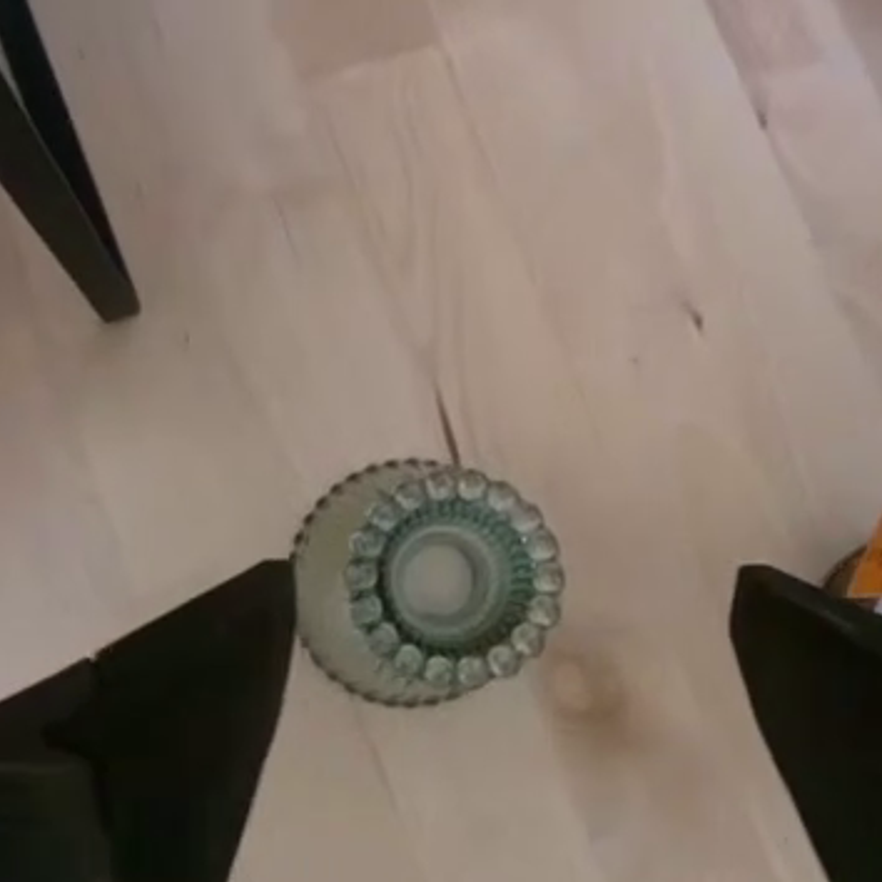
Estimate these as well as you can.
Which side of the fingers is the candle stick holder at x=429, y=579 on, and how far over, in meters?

left by 0.011 meters

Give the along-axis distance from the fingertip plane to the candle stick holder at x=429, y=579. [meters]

approx. 0.035 meters

